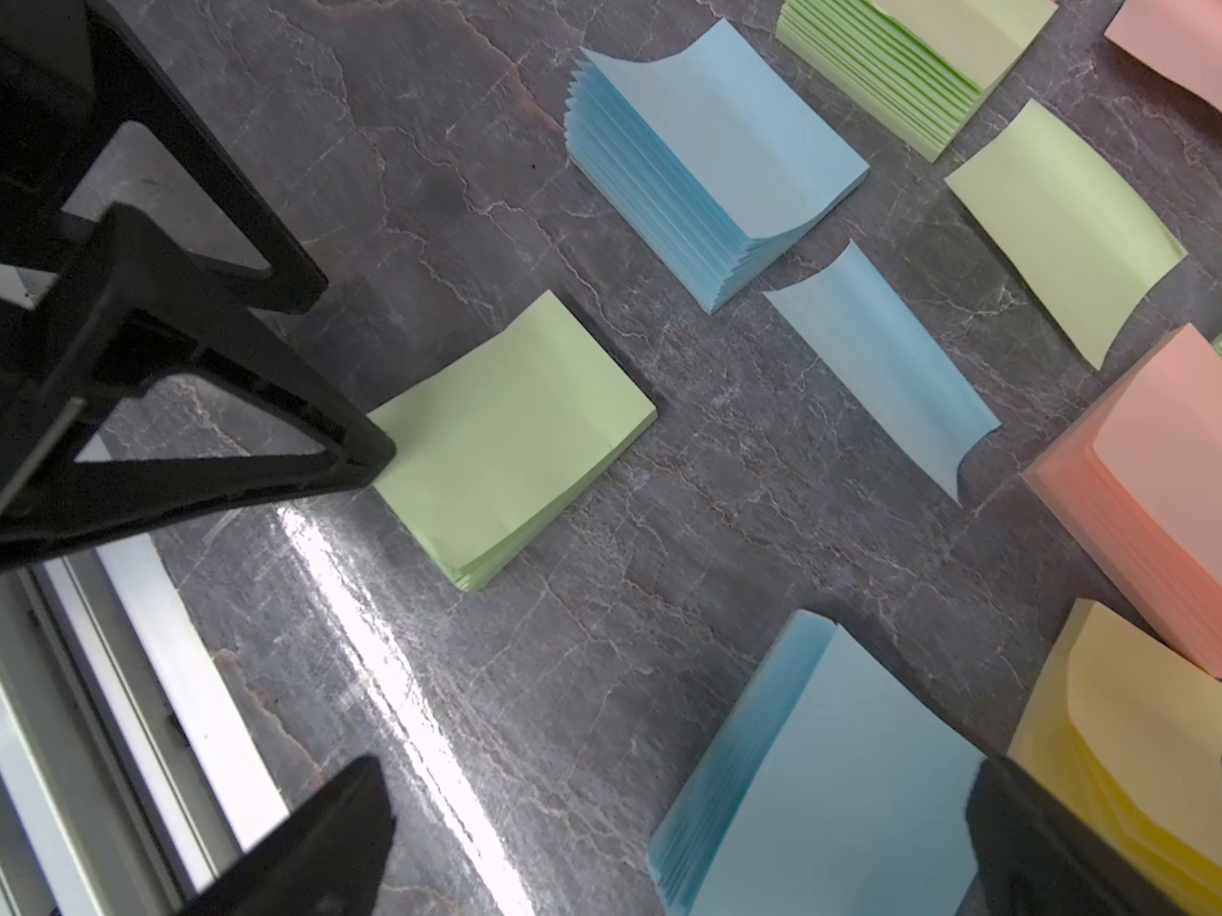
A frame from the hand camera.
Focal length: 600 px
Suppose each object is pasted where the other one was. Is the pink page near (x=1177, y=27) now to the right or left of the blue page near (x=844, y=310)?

Left

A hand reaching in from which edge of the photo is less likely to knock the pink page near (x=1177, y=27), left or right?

Left

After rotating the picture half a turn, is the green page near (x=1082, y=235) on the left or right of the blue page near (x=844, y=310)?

Left

